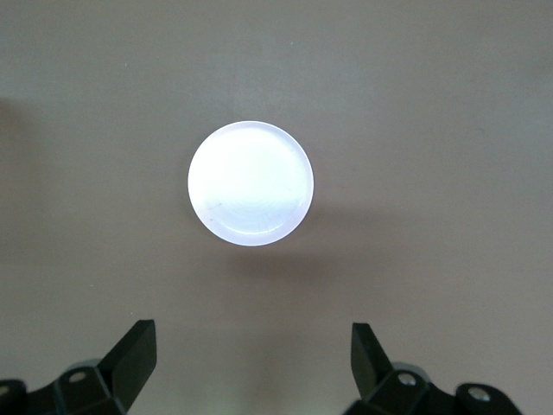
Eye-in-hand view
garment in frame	no
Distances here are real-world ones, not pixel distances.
the point at (295, 224) distance from the point at (344, 254)	0.10 m
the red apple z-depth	no red apple in view
